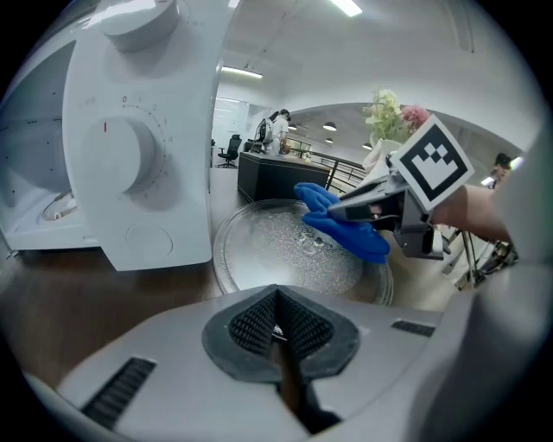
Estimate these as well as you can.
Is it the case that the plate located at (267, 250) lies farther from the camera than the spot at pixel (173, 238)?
Yep
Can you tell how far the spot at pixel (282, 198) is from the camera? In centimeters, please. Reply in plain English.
Looking through the camera, the spot at pixel (282, 198) is about 29 centimeters away.
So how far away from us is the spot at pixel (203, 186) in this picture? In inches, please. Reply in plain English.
The estimated depth of the spot at pixel (203, 186) from the camera is 3 inches.
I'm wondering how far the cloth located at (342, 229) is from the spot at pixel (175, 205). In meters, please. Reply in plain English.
In the real scene, the spot at pixel (175, 205) and the cloth located at (342, 229) are separated by 0.20 meters, point to point.
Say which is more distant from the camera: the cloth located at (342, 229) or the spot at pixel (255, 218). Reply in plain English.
Measured from the camera, the farther of the cloth located at (342, 229) and the spot at pixel (255, 218) is the spot at pixel (255, 218).
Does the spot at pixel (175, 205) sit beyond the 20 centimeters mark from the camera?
Nope
